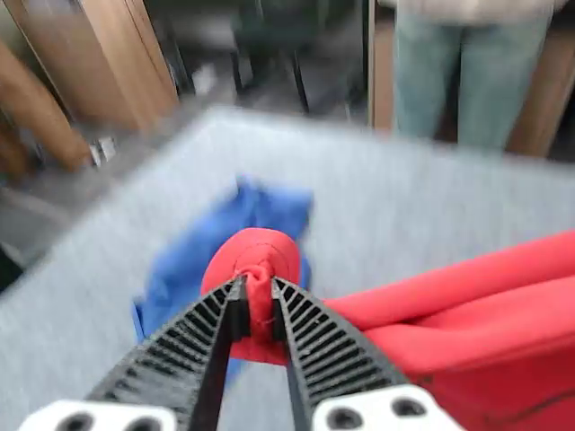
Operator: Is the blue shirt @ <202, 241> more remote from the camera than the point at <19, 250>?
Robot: No.
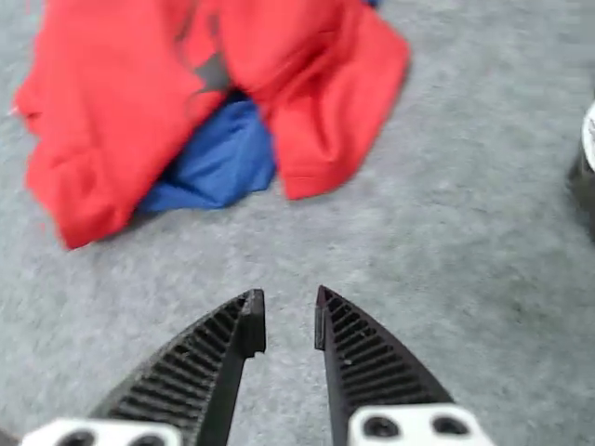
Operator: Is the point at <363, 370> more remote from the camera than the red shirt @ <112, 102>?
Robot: No.
